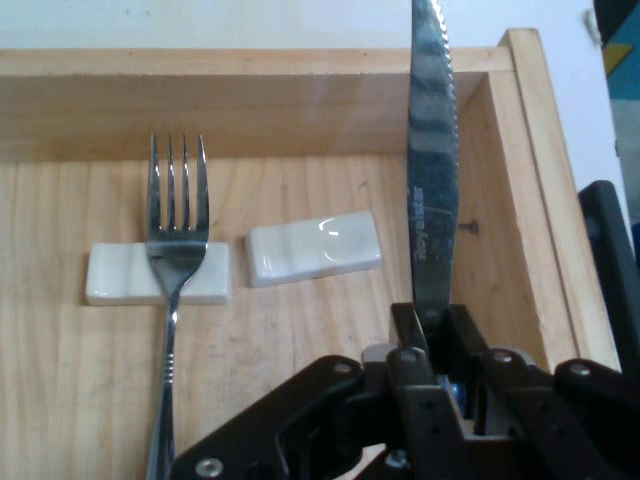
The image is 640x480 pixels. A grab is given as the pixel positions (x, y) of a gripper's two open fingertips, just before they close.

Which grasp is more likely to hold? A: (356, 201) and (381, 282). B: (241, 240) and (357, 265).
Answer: A

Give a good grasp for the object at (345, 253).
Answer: [[303, 209], [322, 295]]

